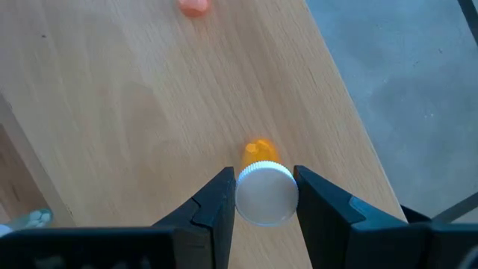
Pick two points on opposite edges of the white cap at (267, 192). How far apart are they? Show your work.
Real size ≈ 2.6 cm
Endpoints: (267, 161), (267, 226)
Size in the image = 226 - 161 = 65 px
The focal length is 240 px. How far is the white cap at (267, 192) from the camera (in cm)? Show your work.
Distance = focal length × real size / size in the image = 240 × 2.6 / 65 = 9.6 cm
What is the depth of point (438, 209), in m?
1.240
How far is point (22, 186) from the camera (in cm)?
28.2
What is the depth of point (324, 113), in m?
0.161
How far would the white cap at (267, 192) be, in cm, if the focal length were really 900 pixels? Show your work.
Distance = focal length × real size / size in the image = 900 × 2.6 / 65 = 36.0 cm
